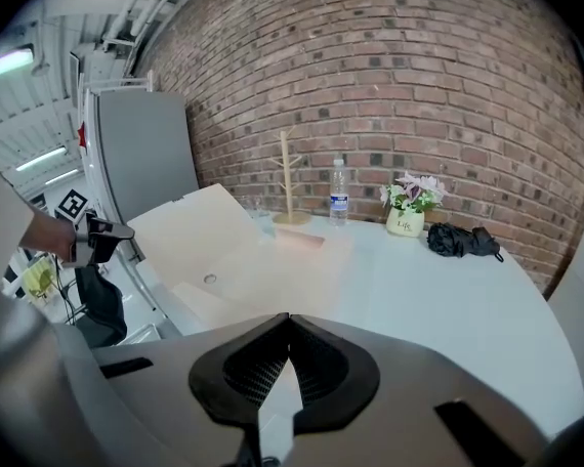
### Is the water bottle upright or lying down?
Upright

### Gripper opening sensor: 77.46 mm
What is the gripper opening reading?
77.46 mm

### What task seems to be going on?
A large pale box or folder on the table seems to be being opened or closed using grippers.

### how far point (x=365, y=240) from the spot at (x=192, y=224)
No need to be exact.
20 inches

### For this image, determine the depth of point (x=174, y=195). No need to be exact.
29 inches

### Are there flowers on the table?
Yes, there are flowers in a small pot on the table.

